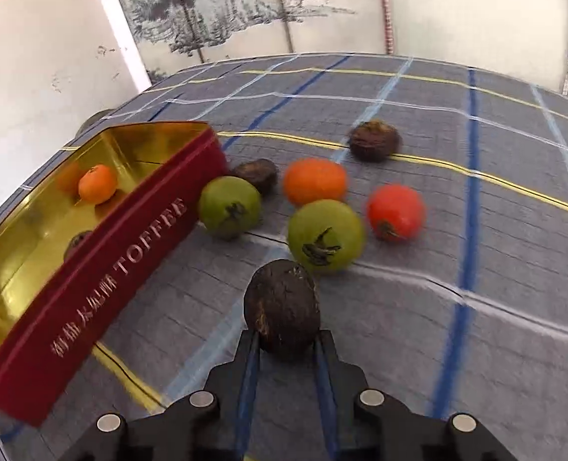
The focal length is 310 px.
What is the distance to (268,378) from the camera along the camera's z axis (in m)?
0.120

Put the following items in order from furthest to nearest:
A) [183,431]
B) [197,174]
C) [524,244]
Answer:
[197,174], [524,244], [183,431]

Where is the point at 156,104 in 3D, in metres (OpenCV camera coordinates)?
(-0.220, -0.224, 0.474)

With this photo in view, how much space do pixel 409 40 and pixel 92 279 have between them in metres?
0.869

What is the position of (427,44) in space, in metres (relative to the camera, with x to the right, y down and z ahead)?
(0.372, -0.502, 0.643)

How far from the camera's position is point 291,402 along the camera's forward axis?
11.1 cm

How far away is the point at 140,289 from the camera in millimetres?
172

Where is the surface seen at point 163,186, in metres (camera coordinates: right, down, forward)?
(-0.072, -0.028, 0.173)

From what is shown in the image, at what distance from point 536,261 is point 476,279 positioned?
4.7 cm

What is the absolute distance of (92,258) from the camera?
0.141m

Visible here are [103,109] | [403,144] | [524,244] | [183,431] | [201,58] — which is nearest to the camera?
[183,431]

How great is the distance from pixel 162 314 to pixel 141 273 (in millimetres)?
34

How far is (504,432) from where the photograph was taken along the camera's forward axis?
0.261ft

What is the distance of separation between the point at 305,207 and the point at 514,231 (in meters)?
0.130

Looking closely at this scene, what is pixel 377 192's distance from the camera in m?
0.158

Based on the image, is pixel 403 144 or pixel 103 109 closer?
pixel 403 144

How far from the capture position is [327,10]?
0.799 meters

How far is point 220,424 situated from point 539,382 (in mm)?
133

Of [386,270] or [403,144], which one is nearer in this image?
[386,270]

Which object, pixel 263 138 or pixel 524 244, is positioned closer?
pixel 524 244

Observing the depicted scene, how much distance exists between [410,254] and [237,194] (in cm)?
10.0

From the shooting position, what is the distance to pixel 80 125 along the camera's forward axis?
55.09 inches

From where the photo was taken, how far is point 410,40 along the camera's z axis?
66.3cm
